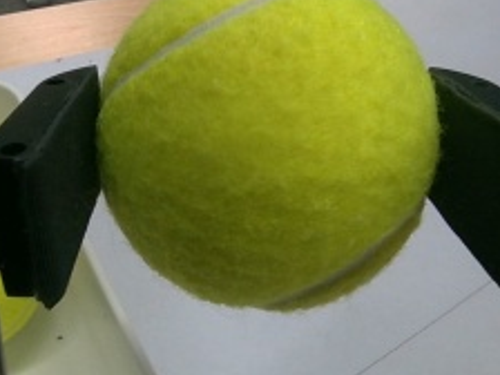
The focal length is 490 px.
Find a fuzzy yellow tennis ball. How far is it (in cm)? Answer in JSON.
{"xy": [271, 132], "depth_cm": 7.8}
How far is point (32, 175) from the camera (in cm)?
7.4
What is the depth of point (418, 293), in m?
0.295
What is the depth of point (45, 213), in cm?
7.8
